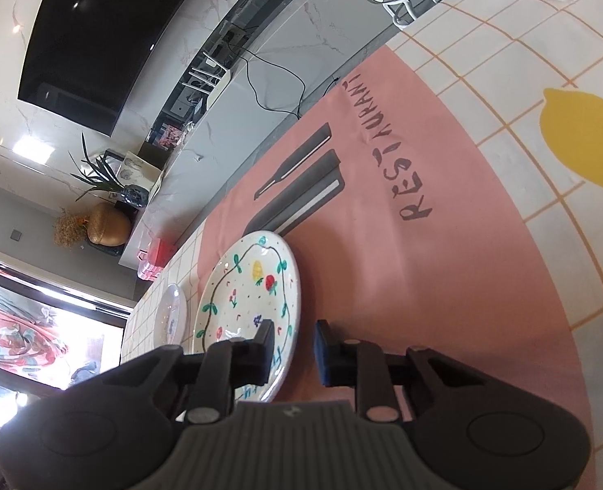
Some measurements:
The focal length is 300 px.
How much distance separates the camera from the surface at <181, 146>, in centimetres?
139.4 centimetres

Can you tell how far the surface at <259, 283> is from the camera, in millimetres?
225 millimetres

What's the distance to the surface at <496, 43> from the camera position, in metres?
0.129 metres

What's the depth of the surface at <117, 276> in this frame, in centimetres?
219.5 centimetres

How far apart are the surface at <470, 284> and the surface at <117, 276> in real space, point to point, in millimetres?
2628 millimetres

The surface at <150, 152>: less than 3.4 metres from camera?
yes

